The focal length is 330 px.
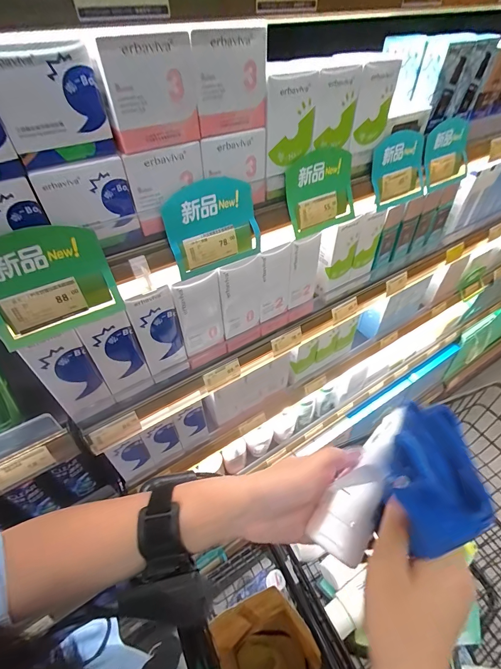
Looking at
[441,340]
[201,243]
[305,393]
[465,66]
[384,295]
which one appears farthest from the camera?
[441,340]

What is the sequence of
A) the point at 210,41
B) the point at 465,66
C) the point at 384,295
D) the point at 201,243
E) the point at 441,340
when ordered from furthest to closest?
the point at 441,340, the point at 384,295, the point at 465,66, the point at 201,243, the point at 210,41

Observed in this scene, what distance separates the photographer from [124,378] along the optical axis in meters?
0.442

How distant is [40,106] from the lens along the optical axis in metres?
0.239

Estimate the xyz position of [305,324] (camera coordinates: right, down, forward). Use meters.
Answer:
(0.099, -0.019, 0.595)

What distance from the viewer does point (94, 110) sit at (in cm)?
26.0

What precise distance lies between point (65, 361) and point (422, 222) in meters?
0.662

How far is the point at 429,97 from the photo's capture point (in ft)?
1.538

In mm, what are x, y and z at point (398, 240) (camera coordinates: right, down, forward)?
(284, -180, 630)

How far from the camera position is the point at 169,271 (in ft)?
1.219

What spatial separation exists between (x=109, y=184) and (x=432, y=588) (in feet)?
1.286

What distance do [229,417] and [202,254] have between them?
0.383m

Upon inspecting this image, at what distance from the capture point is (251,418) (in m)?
0.692

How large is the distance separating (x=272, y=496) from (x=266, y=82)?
1.257 feet

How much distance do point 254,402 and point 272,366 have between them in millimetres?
88

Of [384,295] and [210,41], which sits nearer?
[210,41]

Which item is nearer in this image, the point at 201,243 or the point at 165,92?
the point at 165,92

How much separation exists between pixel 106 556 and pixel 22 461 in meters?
0.205

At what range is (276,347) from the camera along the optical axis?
1.877 ft

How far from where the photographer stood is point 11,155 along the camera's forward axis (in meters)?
0.250

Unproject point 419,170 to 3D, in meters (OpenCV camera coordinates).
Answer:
(0.263, -0.254, 0.509)

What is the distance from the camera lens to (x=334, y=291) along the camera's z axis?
60.2 cm

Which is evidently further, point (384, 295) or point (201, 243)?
point (384, 295)
